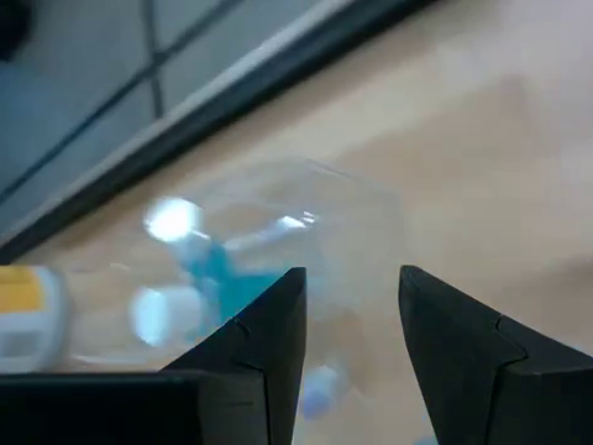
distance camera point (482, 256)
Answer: 17.8 centimetres
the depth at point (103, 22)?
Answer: 226.7 centimetres
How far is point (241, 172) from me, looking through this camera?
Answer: 27.9 centimetres
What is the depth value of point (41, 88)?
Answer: 271.2 centimetres
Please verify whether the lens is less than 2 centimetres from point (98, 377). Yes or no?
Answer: no
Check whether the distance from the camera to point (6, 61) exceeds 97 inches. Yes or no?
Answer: yes
